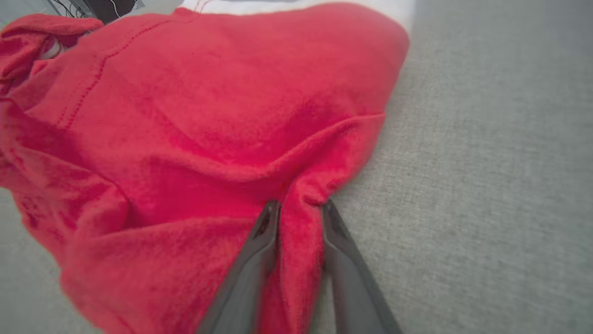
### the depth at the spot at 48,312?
113 millimeters

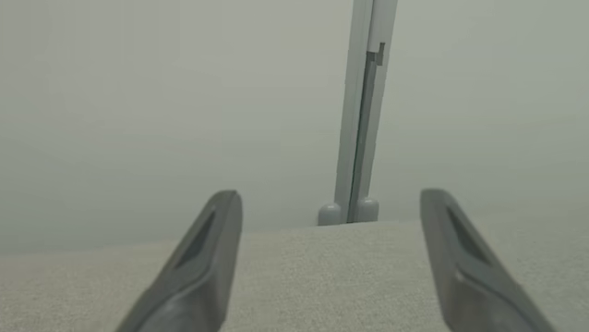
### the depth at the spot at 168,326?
69 millimeters

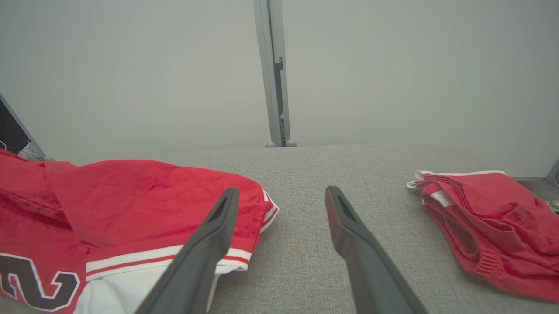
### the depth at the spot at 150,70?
651 millimeters

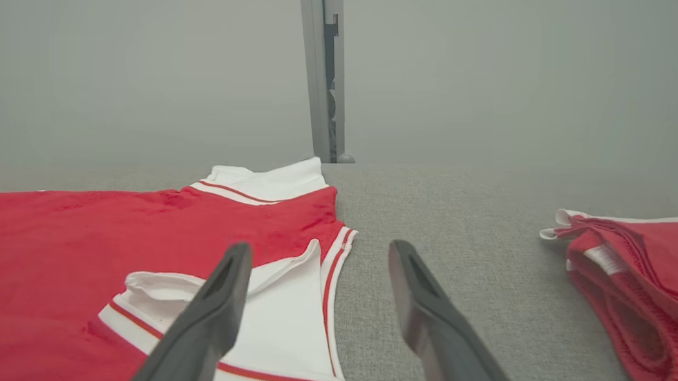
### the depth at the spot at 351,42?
632 millimeters

